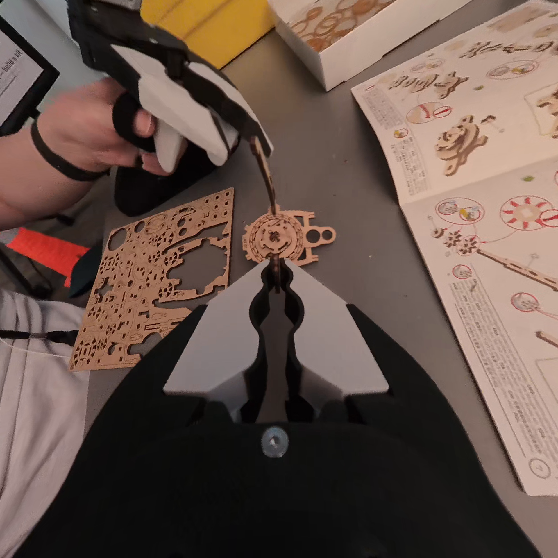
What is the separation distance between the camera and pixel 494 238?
0.433 ft

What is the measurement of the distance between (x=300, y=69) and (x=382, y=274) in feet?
0.885

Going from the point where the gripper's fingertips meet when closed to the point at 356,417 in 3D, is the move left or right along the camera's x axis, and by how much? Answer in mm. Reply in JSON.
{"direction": "right", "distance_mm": 21}

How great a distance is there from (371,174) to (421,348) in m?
0.130

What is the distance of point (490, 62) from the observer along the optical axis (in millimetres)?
162

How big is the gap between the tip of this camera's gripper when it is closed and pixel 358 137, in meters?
0.137

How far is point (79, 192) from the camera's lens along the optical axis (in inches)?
10.95

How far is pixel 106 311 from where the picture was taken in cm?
23.8

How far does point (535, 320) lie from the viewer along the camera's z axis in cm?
11.3

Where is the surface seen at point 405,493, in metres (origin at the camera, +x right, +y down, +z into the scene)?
(0.023, 0.039, 0.043)

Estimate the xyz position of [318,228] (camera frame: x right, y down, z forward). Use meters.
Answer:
(0.030, -0.037, 0.175)

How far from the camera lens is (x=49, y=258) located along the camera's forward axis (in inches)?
57.80

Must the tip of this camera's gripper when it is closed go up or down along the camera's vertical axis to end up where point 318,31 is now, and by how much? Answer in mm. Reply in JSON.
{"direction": "up", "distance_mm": 283}

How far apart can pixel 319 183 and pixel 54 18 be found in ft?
9.261

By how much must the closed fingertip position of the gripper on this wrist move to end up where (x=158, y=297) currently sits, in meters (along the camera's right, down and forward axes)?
(-0.110, 0.031, 0.064)

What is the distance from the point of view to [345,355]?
0.243 ft

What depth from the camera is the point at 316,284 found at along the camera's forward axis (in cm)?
10.8

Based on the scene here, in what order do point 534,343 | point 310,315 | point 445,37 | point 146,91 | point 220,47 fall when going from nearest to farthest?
point 310,315 → point 534,343 → point 146,91 → point 445,37 → point 220,47

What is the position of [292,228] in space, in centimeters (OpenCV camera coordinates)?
(1.0, -3.8, 17.7)

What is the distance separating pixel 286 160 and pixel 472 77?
5.64 inches

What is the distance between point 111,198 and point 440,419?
0.414m

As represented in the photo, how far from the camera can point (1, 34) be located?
0.519 metres

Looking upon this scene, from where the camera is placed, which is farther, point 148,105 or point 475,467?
point 148,105

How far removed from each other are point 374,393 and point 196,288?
175 millimetres

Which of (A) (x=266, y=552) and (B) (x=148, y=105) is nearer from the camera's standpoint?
(A) (x=266, y=552)

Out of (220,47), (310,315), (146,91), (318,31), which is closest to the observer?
(310,315)
